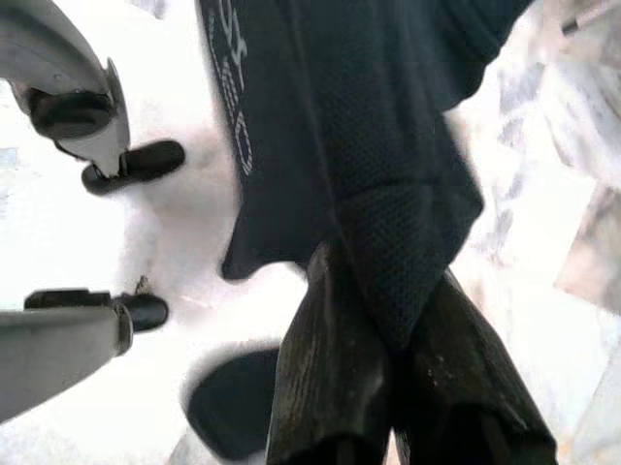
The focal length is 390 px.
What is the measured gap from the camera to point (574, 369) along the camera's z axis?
884 mm

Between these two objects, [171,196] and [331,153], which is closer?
[331,153]

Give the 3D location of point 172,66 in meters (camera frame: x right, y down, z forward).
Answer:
(-0.273, -0.322, 0.772)

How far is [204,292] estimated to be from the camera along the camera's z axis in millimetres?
730

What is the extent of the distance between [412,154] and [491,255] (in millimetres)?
901

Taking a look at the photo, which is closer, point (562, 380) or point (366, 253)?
point (366, 253)

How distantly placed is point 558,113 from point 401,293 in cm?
111.3

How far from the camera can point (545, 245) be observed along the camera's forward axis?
0.904 meters

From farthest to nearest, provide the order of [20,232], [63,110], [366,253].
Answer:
[20,232], [63,110], [366,253]

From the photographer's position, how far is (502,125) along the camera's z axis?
36.21 inches

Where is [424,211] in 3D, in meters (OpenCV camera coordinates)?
(0.019, -0.003, 0.065)

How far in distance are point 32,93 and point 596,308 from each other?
1.128m

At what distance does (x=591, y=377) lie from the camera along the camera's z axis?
2.917 ft

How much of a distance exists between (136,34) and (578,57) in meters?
1.050

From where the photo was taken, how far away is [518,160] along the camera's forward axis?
3.010 ft

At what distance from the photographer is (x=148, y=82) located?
0.757m

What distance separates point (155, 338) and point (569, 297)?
35.63 inches

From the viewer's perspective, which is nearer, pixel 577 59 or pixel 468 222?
pixel 468 222

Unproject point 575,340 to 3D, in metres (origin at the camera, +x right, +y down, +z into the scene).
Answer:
(0.614, 0.260, 0.891)

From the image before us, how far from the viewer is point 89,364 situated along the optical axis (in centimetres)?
34.9

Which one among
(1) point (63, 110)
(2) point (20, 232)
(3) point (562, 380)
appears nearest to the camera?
(1) point (63, 110)

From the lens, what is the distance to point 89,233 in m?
0.697

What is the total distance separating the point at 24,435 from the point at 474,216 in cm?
83.0
